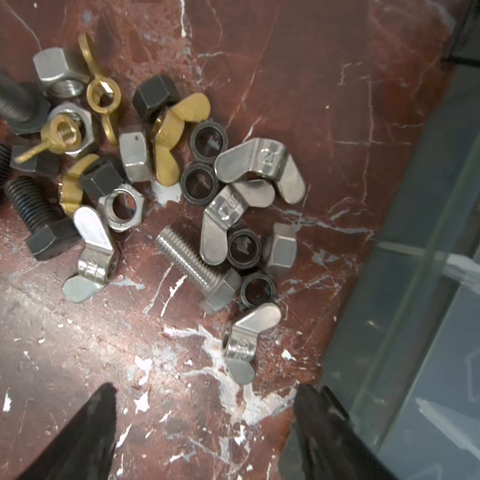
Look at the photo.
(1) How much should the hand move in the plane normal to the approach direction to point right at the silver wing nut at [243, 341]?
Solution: Right by 1 in, down by 1 in.
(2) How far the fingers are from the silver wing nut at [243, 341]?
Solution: Around 2 in.
